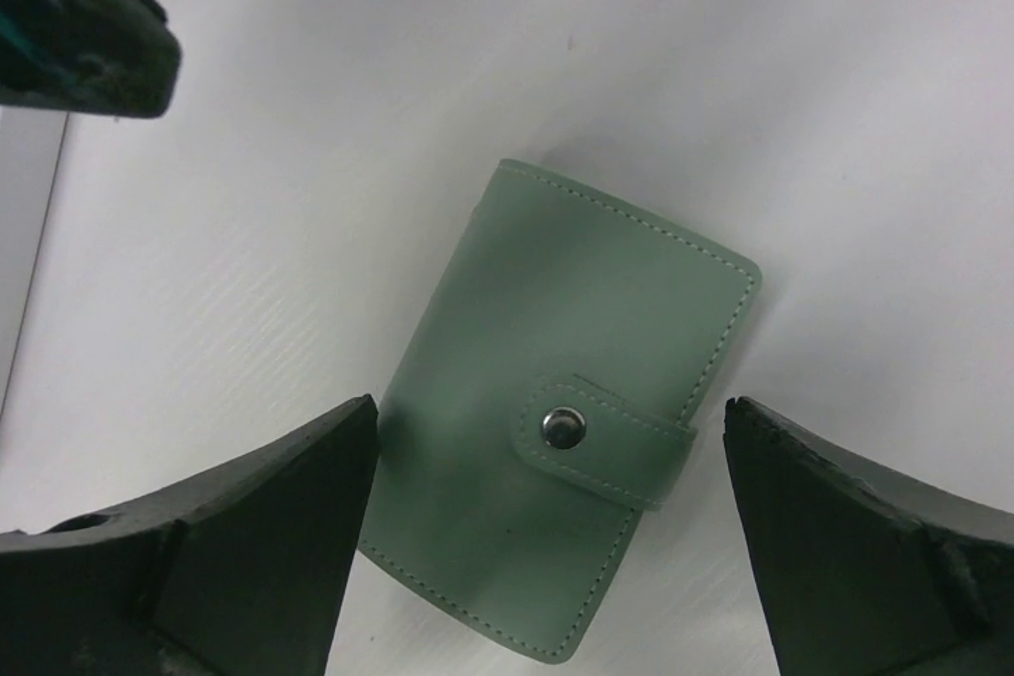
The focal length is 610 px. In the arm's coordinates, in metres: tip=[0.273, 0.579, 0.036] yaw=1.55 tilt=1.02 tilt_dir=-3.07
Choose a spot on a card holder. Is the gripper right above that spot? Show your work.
Card holder: at (566, 410)
Where the gripper would land: (548, 408)
Offset right in the picture ~ 0.007 m
Offset up in the picture ~ -0.001 m
Picture right, in the arm's axes = (cos(yaw), sin(yaw)) = (cos(1.55), sin(1.55)) = (0.021, 1.000)
Picture up, in the arm's axes = (-sin(yaw), cos(yaw)) = (-1.000, 0.021)
Move = offset right * picture right + offset up * picture up = 0.007 * (0.021, 1.000) + (-0.001) * (-1.000, 0.021) = (0.001, 0.007) m
Goal = tip + move = (0.273, 0.579) + (0.001, 0.007) = (0.274, 0.586) m
Distance to move = sqrt(0.001**2 + 0.007**2) = 0.007 m
Lined up (within 0.02 m)? 0.007 < 0.02, so yes
